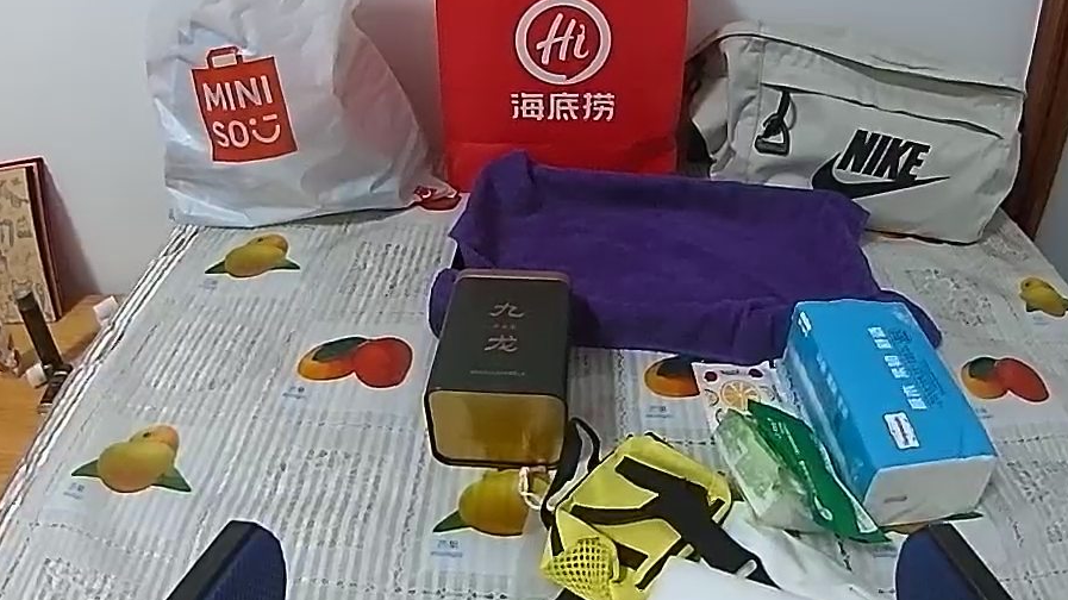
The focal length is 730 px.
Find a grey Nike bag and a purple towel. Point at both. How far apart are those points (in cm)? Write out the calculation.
Grey Nike bag: pixel (859, 118), depth ≈ 64.6 cm
Purple towel: pixel (674, 263), depth ≈ 61.7 cm
Offset in the image plane ≈ 23.4 cm
Depth offset = 64.6 − 61.7 = 2.9 cm
Straight-line distance = √(offset in the image plane² + depth offset²) = √(23.4² + 2.9²) = 23.6 cm
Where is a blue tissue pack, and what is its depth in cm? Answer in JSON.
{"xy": [905, 441], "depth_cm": 38.5}
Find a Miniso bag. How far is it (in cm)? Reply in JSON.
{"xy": [283, 113], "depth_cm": 55.1}
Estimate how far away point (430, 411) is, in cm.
40.8
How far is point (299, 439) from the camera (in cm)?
43.8
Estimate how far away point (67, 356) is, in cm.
73.7
